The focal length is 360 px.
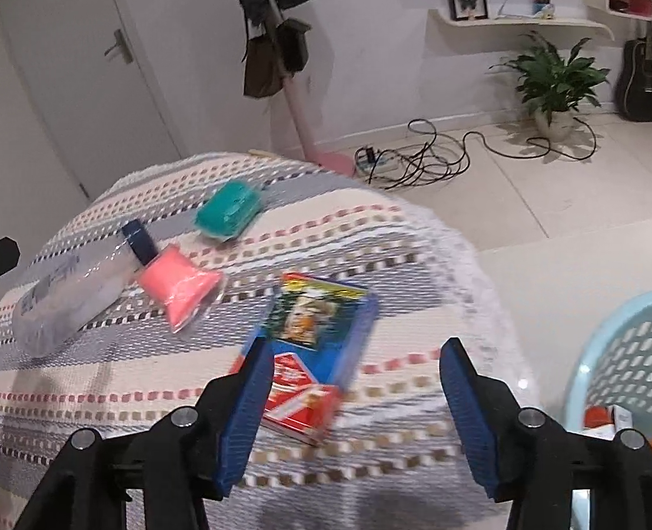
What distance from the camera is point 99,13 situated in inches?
47.62

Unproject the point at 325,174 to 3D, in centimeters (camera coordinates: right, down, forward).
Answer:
(-0.1, -8.1, 31.8)

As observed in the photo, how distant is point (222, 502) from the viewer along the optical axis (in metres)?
0.157

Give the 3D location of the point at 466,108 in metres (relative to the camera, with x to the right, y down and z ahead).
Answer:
(0.714, -0.814, 1.653)

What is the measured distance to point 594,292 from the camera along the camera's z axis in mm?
503

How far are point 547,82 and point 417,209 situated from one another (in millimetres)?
1458

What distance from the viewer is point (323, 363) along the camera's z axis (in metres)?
0.179

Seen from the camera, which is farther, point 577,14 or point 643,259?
point 577,14

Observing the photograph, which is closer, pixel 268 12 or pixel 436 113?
pixel 268 12

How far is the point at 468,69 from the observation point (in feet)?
4.928

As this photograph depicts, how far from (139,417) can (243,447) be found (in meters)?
0.170

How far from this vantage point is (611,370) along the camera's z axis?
0.279 metres

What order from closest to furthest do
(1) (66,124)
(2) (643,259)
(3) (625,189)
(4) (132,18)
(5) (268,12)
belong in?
(2) (643,259), (5) (268,12), (3) (625,189), (4) (132,18), (1) (66,124)

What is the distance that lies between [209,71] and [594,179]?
1849 mm

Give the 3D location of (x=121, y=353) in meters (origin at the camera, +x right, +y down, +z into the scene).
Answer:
(-0.159, 0.067, 0.242)

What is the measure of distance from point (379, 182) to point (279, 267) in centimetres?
134.5

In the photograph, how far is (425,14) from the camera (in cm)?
131.8

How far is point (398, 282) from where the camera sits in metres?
0.223

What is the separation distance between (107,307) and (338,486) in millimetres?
246

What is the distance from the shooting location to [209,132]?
5.741 ft

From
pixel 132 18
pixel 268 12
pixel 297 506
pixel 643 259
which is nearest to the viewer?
pixel 297 506

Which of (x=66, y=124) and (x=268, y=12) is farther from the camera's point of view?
(x=66, y=124)

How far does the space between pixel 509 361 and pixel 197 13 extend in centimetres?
178.3
